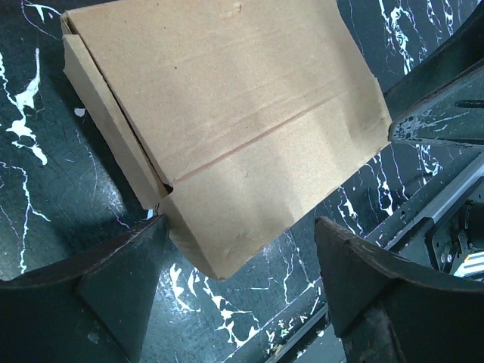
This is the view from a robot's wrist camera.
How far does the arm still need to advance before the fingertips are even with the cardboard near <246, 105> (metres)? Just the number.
0.054
